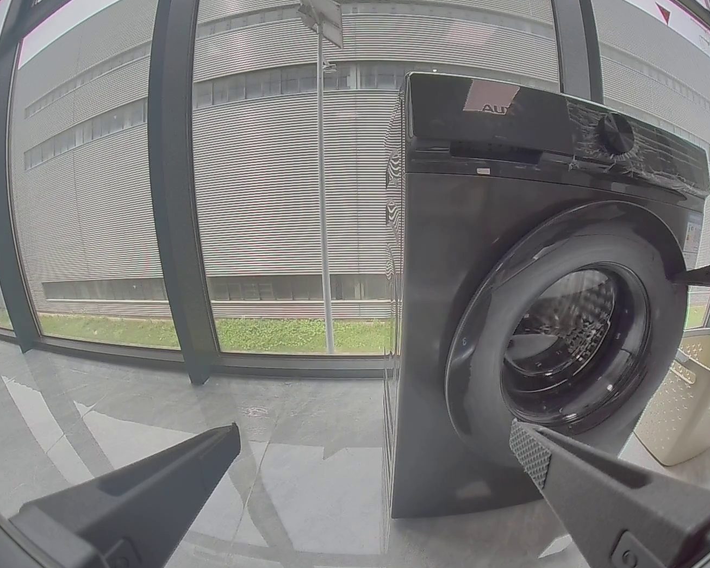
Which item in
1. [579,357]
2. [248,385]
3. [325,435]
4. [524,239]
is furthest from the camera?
[248,385]

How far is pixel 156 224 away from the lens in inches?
33.46

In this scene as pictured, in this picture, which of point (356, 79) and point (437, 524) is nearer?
point (437, 524)

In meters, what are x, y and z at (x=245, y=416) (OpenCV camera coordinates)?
(-0.375, 0.450, 0.883)

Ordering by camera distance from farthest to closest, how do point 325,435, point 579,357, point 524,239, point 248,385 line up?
point 248,385
point 325,435
point 579,357
point 524,239

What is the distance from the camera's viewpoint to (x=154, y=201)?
2.708 ft

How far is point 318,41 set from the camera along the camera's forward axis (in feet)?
2.564

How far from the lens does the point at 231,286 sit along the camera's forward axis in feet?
3.515

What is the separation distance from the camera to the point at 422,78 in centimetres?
27.8

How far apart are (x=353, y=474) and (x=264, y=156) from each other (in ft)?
3.382

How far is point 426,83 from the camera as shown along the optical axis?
0.912 feet

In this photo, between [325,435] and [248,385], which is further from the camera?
[248,385]

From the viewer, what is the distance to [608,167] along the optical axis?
0.278 metres

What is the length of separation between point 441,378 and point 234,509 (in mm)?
613

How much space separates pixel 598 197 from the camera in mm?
297

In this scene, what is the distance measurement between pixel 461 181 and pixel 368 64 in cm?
80.2

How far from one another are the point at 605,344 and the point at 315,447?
0.784 m

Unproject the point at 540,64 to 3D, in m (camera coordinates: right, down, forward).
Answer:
(0.677, -0.822, 0.757)

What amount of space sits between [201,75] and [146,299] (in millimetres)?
953

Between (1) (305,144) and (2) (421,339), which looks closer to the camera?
(2) (421,339)

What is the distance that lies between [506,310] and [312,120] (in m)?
0.865

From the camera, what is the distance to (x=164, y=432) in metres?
0.769

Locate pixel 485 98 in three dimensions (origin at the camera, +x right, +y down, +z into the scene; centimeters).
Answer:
(15.0, -21.7, 27.4)
